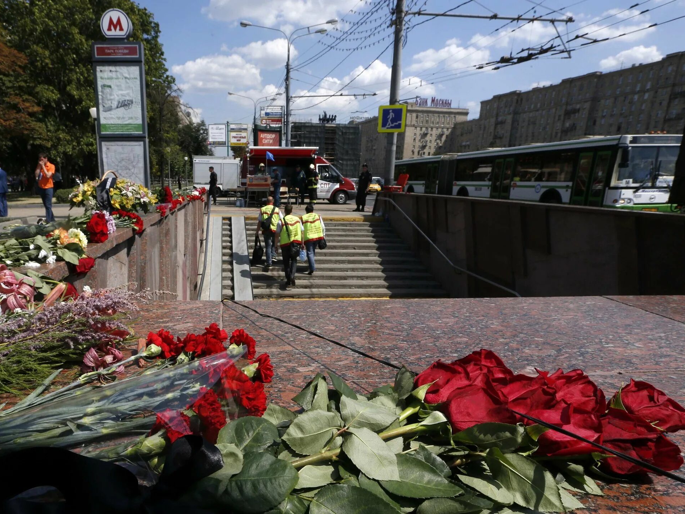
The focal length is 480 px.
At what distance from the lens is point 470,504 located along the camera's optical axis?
107 cm

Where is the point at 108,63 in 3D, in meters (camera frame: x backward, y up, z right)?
(-8.96, 3.65, -4.43)

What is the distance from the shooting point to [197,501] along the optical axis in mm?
908

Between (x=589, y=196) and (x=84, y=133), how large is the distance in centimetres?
2887

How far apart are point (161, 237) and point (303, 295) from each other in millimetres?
4927

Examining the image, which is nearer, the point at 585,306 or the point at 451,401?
the point at 451,401

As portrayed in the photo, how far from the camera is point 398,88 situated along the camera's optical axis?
16191 mm

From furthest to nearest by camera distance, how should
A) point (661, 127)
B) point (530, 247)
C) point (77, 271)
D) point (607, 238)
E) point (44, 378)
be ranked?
point (661, 127) → point (530, 247) → point (607, 238) → point (77, 271) → point (44, 378)

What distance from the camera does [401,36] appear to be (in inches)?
616

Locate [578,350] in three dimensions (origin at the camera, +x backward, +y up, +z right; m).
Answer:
(-2.64, -0.51, 1.29)

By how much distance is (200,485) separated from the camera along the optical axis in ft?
3.02

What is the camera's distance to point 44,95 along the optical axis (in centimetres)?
2750

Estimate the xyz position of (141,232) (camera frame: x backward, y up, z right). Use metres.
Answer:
(-5.89, 0.30, -2.50)

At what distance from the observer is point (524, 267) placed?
9.47 m

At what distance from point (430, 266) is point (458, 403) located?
12755 mm

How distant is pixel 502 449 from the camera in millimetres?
1184

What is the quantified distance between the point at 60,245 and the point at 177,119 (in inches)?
1925

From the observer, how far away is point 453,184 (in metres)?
23.9

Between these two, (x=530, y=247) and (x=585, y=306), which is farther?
(x=530, y=247)

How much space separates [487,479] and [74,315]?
62.1 inches

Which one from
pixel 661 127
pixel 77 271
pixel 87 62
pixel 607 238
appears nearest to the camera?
pixel 77 271

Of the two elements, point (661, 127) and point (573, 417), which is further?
point (661, 127)

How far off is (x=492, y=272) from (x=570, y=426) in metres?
9.73
